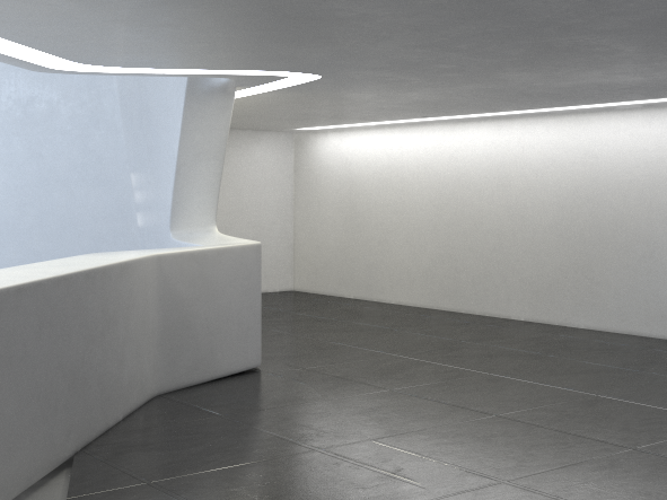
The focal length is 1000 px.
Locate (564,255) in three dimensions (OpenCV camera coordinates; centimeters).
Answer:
(416, 10, 1795)

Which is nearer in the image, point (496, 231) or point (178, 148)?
point (178, 148)

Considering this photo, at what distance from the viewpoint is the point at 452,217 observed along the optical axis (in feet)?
66.0

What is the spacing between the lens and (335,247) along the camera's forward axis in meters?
23.1

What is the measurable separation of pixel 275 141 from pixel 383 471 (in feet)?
52.3

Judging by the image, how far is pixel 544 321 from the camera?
724 inches

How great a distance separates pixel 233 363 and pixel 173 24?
5.93 metres

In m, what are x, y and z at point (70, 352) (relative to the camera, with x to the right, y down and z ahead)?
(-2.38, 0.93, 9.17)

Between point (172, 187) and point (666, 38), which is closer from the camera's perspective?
point (666, 38)

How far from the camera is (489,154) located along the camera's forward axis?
19270mm

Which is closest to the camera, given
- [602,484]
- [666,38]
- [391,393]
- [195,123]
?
[602,484]

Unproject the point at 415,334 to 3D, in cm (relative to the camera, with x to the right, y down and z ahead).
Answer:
(139, 142, 1696)

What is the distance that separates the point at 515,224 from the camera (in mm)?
18839

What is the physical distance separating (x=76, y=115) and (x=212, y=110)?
468 cm

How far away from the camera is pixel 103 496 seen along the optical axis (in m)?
8.06

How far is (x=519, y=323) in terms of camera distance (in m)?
18.4

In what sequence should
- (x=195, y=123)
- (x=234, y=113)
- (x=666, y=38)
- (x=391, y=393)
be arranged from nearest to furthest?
(x=666, y=38) < (x=391, y=393) < (x=195, y=123) < (x=234, y=113)

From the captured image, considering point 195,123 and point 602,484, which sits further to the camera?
point 195,123

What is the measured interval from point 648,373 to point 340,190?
1077 cm

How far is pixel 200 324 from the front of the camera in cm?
1259

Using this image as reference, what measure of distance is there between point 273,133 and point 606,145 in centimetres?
917

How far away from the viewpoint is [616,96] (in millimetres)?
14894

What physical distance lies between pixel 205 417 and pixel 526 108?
8.91 meters
